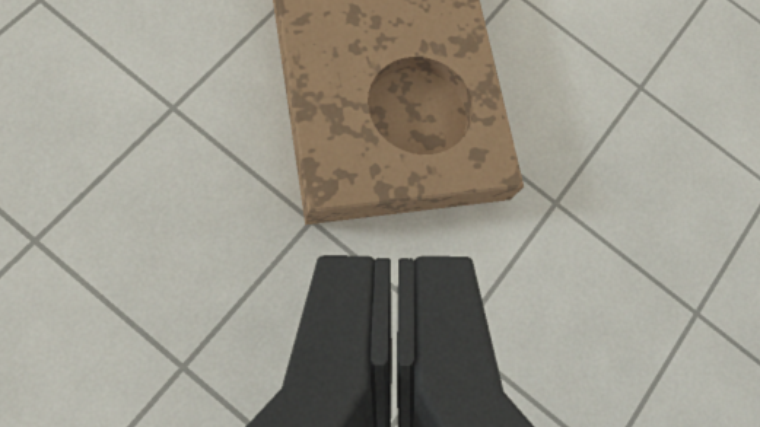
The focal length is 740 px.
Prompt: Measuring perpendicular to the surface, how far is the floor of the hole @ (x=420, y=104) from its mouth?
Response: 0.6 cm.

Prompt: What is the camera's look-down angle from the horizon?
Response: 71°.

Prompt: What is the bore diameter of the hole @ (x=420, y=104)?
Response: 2.4 cm.

